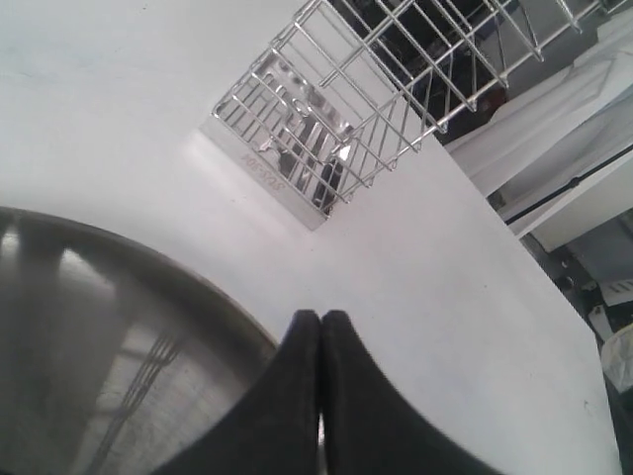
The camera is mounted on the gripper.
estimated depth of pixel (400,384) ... 291 mm.
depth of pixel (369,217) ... 387 mm.
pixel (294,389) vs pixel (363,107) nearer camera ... Pixel (294,389).
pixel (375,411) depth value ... 74 mm.
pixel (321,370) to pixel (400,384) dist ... 219 mm.
